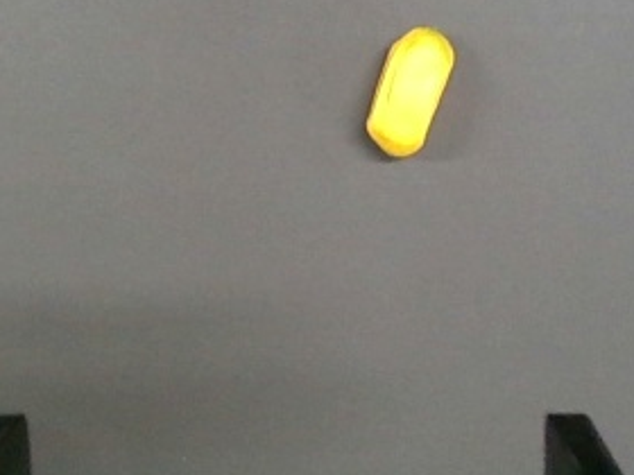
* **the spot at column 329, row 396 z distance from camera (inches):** 24
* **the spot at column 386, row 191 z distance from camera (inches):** 23
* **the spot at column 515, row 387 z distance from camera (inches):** 24
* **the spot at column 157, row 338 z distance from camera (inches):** 24
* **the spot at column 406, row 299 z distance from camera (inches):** 24
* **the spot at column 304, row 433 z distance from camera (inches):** 25
